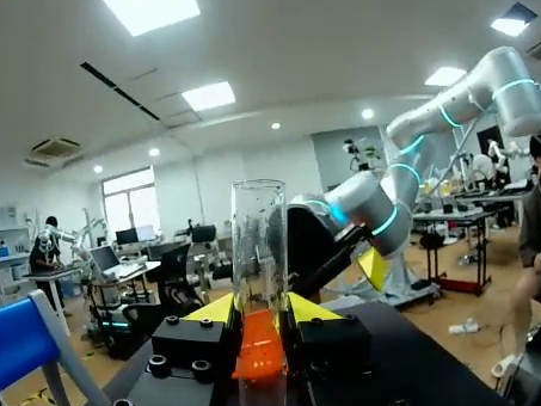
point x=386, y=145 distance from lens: 5425 mm
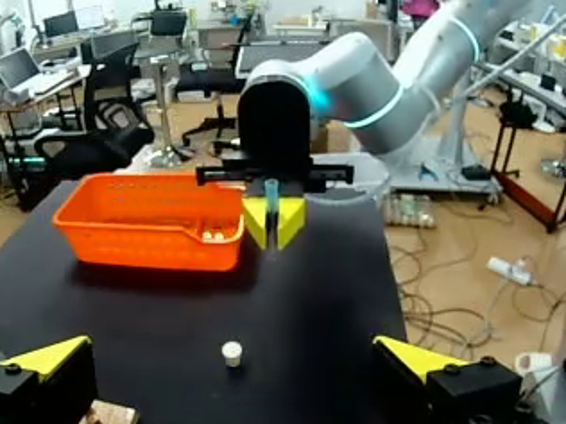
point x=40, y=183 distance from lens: 2217 mm
